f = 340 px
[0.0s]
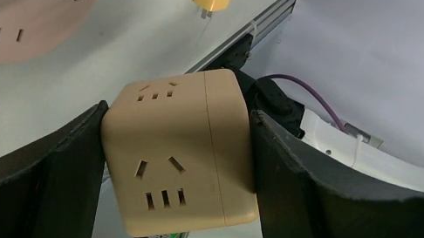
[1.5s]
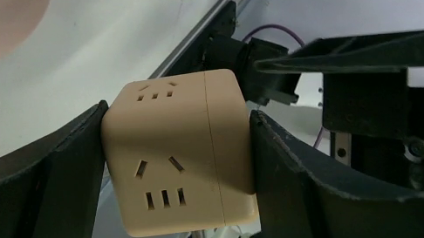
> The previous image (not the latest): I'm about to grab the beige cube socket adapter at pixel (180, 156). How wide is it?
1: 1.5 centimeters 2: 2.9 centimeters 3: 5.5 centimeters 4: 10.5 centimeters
3
